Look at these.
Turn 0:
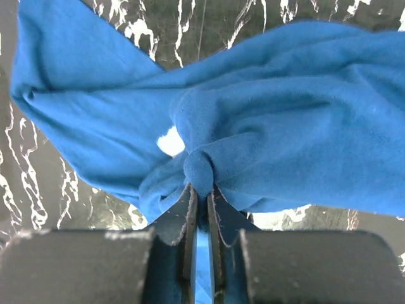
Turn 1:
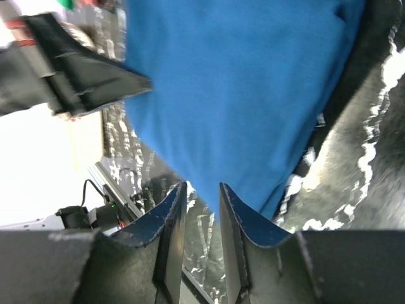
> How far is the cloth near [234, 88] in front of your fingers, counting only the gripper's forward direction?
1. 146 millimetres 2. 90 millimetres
2.
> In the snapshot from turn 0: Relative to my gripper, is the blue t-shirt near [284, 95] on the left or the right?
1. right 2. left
1.
